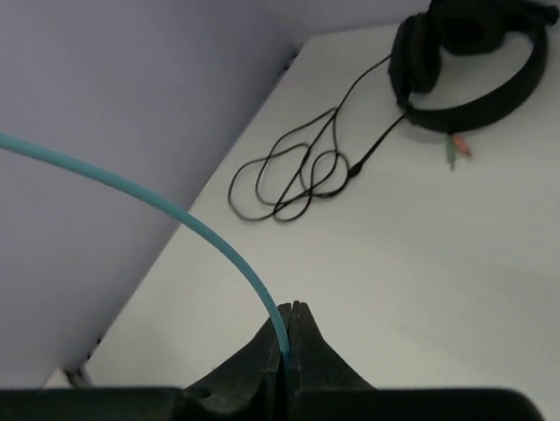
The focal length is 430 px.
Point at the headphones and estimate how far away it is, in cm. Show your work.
Location: (467, 25)
Opposite edges: (389, 66), (545, 66)
Apparent size = 545 - 389 = 156 px
Physical size ~ 16.2 cm
Distance from the camera = focal length * physical size / apparent size = 430 * 16.2 / 156 = 44.7 cm
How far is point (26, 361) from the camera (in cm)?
68.2
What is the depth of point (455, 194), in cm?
41.5
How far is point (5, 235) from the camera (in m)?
0.62
